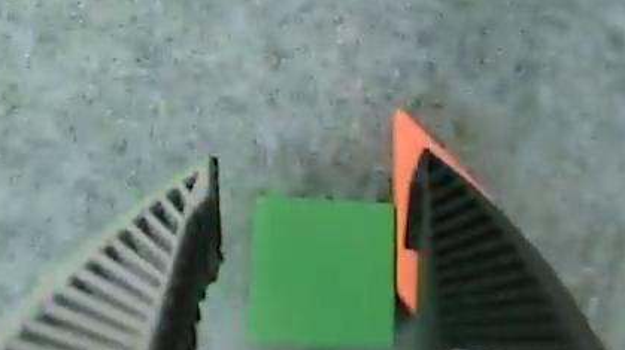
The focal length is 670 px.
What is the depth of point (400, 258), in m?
0.166
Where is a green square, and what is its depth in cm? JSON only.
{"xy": [324, 253], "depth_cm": 16.5}
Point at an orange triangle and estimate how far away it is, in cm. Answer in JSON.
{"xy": [409, 139], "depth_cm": 17.7}
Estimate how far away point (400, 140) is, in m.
0.177
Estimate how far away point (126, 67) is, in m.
0.185
